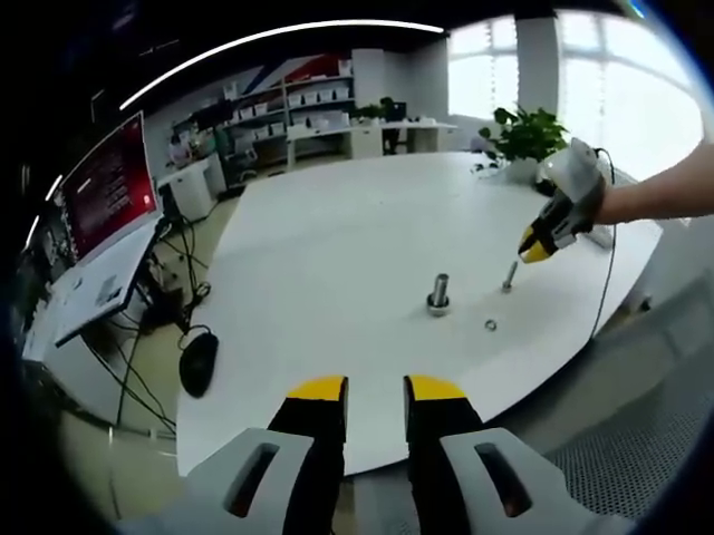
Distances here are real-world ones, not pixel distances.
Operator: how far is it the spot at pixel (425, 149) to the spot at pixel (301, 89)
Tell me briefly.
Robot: That's roughly 3.109 metres.
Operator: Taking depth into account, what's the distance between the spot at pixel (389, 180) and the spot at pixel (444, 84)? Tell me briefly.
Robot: Around 4.033 metres.
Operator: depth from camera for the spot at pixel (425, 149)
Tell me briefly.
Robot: 3.236 metres, roughly.
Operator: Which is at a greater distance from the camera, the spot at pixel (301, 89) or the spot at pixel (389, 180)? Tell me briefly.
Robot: The spot at pixel (301, 89), by depth.
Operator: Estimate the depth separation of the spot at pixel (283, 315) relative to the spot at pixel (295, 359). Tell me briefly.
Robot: 0.063 metres farther.
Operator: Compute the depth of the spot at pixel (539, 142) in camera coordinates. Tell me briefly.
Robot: It's 0.657 metres away.
